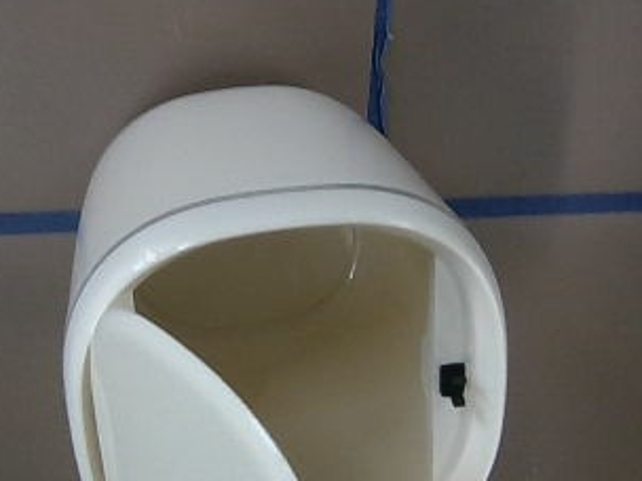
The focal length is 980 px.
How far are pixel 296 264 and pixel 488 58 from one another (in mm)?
114

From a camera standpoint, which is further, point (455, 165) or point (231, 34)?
point (455, 165)

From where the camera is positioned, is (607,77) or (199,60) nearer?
(199,60)

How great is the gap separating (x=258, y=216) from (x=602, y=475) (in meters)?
0.319

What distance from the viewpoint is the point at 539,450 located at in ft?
1.614

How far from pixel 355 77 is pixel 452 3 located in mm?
47

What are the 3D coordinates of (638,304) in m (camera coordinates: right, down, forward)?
(0.148, 0.030, 0.463)

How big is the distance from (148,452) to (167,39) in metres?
0.169

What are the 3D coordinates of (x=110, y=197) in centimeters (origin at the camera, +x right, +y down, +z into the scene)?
(-6.6, -1.4, 30.4)

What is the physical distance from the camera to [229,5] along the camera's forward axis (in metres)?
0.364

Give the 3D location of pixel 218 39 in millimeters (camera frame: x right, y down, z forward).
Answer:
(-39, -77, 368)

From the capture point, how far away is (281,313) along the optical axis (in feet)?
1.347

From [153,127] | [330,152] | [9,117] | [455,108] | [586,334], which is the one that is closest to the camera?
[330,152]

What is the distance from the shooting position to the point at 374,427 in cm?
35.8

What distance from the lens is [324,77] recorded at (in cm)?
38.3

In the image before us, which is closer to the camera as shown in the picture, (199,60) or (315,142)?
(315,142)

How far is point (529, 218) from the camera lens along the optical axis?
1.415 ft

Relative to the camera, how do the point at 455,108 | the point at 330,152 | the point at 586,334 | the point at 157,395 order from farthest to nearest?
the point at 586,334 → the point at 455,108 → the point at 330,152 → the point at 157,395

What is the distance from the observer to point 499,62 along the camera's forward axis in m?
0.395

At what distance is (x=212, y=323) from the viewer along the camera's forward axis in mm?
407

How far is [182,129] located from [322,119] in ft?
0.157

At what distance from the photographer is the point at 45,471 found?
44.1cm

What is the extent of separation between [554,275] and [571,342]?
0.039m
